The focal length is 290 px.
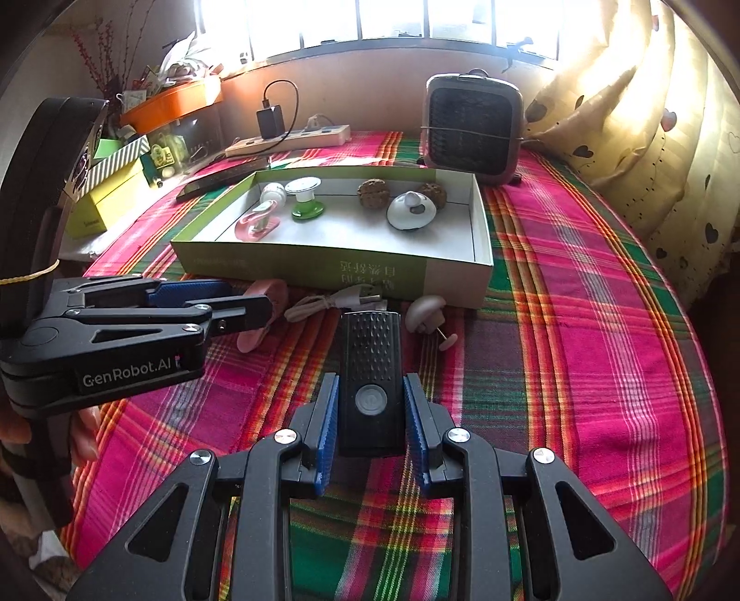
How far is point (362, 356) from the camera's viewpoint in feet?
0.393

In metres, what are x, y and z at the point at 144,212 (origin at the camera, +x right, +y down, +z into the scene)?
(-0.393, -0.171, 0.363)

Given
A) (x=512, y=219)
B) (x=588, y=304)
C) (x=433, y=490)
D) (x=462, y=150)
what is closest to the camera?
(x=433, y=490)

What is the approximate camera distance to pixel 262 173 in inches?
11.07

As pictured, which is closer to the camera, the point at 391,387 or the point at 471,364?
the point at 391,387

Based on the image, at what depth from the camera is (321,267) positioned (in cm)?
17.2

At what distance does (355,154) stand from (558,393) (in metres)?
0.413

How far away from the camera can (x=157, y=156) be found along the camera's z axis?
1.611 ft

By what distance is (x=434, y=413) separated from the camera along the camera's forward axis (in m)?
0.092

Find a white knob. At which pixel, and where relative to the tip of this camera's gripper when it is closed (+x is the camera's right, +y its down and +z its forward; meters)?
[428,312], offset (0.030, -0.035, 0.014)

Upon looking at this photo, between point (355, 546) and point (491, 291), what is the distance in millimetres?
170

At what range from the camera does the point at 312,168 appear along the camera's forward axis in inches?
10.56

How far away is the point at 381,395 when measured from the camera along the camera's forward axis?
11.1 cm

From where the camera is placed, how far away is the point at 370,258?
0.157 metres

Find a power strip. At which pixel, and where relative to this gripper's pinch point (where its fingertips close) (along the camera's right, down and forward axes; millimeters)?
(292, 141), offset (-141, -346, 316)

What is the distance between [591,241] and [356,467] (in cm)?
29.4

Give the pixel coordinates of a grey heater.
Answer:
[472, 125]

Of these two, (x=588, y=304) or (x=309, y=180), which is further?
(x=309, y=180)

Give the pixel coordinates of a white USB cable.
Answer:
(338,301)

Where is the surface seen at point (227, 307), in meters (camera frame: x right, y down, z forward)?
(-0.070, -0.001, 0.130)

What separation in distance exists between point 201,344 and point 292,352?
0.073 meters
